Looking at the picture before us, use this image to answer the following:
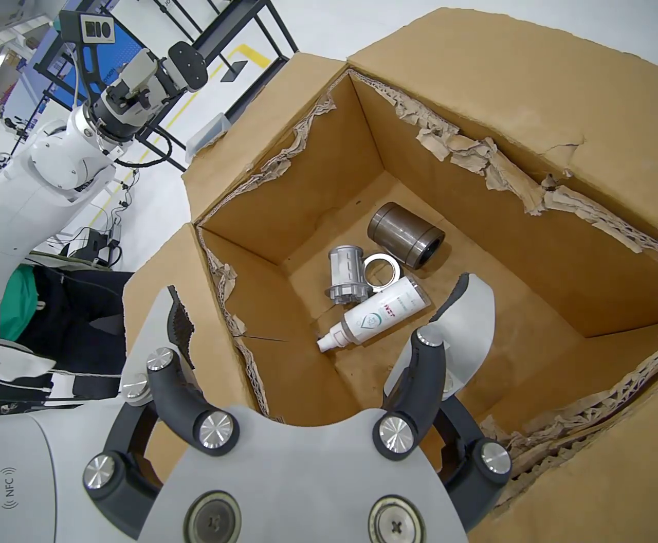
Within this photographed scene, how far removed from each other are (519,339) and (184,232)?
362 millimetres

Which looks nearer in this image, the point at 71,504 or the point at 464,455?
the point at 464,455

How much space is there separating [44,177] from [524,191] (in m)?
0.545

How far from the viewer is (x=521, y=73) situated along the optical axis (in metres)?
0.147

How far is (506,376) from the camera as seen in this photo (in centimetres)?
22.1

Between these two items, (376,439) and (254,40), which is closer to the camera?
(376,439)

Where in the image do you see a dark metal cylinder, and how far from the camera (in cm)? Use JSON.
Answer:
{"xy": [406, 235], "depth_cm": 27.0}

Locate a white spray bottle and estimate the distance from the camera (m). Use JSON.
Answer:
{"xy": [383, 313], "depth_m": 0.270}

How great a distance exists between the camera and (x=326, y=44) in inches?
69.02

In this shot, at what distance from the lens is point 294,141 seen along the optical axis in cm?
26.9

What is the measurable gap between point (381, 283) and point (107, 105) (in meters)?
0.397

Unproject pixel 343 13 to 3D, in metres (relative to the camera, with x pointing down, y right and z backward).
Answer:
(-1.954, 0.217, -1.787)

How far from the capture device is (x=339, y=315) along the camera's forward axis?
1.067ft

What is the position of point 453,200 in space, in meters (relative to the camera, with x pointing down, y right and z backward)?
(-0.065, 0.142, -0.247)

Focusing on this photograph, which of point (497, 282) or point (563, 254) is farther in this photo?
point (497, 282)

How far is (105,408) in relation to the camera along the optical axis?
0.306 m

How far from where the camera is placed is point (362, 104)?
26.3 centimetres

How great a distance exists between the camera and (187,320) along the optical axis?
0.110 metres

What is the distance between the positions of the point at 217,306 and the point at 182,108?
3.386 metres

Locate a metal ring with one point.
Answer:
(381, 270)
